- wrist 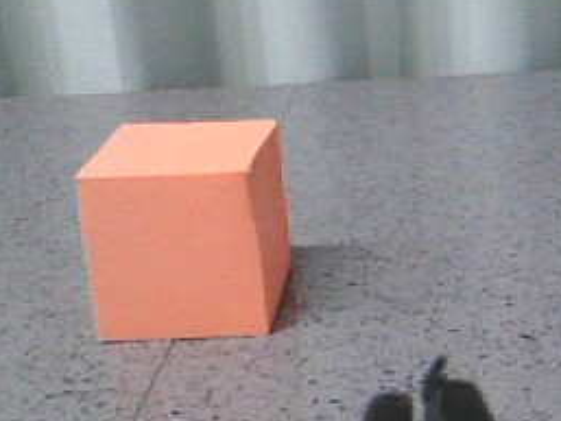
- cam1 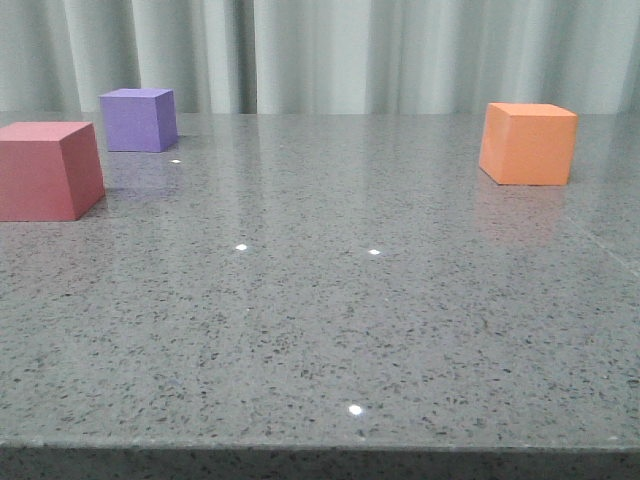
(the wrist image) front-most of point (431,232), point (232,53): Point (431,232)
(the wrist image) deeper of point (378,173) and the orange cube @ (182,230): Point (378,173)
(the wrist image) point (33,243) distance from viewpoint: 488 mm
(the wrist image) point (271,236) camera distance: 396 mm
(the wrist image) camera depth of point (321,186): 516 mm
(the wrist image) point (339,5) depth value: 695 mm
